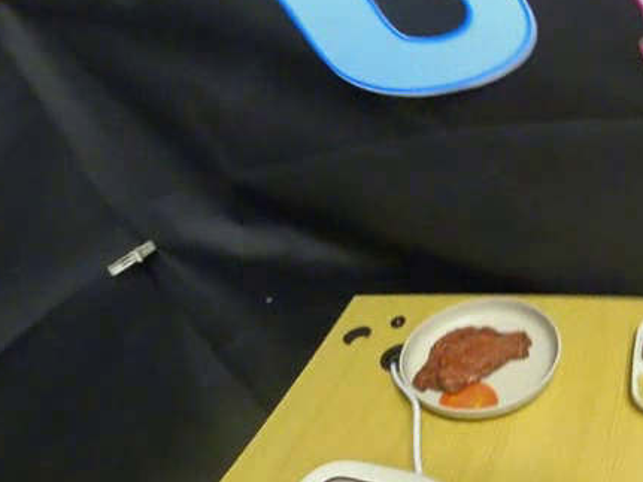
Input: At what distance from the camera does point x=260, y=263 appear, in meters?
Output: It's about 0.933 meters away.
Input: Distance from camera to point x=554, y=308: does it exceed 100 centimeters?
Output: no
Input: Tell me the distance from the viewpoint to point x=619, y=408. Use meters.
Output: 0.426 meters, roughly.
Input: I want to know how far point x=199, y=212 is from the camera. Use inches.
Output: 36.1 inches, roughly.
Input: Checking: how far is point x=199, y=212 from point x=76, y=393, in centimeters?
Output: Estimated: 44.6 centimeters.
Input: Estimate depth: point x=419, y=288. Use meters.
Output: About 0.802 meters from the camera.
